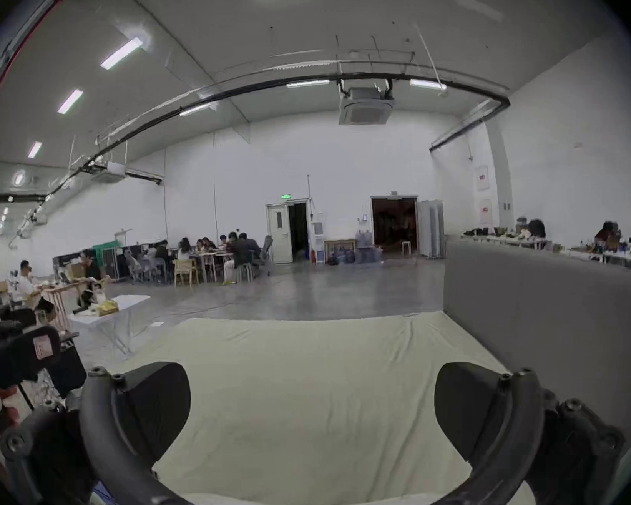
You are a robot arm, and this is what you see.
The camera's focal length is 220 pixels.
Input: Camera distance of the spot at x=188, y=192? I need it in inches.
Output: approx. 285.1 in
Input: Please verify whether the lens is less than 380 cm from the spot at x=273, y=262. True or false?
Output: false
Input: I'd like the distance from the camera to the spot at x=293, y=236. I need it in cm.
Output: approx. 747.3 cm
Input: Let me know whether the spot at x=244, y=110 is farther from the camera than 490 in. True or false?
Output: false
